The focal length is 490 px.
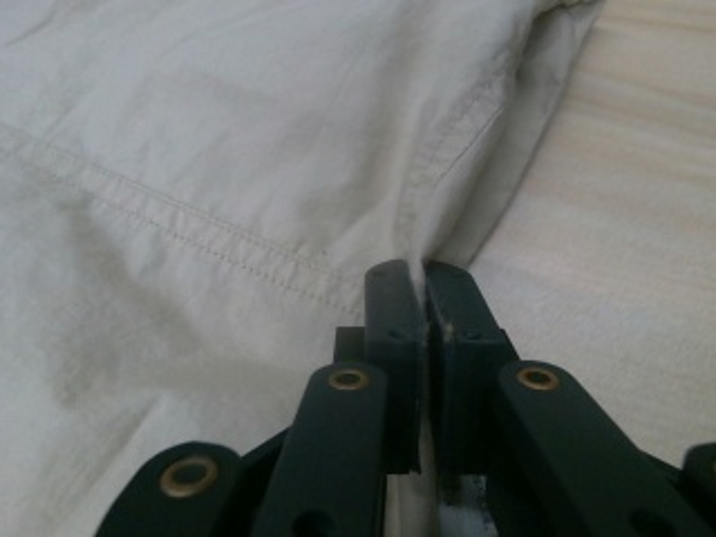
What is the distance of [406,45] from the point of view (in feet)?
0.408

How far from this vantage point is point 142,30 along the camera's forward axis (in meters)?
0.156

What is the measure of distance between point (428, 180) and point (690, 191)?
6.7 cm

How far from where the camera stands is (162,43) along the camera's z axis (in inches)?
5.78

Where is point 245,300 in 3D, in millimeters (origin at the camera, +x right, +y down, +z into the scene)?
(-23, 7, 101)

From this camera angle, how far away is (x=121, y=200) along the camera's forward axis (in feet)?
0.394

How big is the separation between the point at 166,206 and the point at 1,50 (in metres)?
0.104

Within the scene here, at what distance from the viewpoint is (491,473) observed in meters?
0.074

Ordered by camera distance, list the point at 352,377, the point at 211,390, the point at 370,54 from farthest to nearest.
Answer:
the point at 370,54
the point at 211,390
the point at 352,377

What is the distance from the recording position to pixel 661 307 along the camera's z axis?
0.108 metres

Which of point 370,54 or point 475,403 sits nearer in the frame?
point 475,403

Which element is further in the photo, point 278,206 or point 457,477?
point 278,206

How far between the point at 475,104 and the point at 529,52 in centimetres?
2.6

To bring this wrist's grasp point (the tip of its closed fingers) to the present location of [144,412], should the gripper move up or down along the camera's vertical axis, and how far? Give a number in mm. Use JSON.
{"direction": "down", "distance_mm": 21}

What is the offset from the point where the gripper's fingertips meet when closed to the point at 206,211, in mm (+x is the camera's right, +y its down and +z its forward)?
(-46, -20, 0)

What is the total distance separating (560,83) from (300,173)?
67 millimetres

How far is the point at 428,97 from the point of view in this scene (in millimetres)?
114

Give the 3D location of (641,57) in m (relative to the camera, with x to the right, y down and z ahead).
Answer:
(0.077, -0.058, 0.130)

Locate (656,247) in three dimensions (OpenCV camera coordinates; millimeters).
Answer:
(70, -5, 112)

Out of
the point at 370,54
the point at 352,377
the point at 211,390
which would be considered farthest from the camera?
the point at 370,54

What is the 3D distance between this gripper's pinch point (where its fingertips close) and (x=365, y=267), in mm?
18

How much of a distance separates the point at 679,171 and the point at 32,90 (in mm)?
183

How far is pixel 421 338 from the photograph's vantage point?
0.073 m

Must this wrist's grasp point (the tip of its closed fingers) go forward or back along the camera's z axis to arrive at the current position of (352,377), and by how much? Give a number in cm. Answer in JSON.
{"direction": "back", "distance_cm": 4.2}

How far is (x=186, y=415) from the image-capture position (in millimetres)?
93

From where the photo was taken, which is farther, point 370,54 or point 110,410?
point 370,54

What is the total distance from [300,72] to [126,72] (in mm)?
55
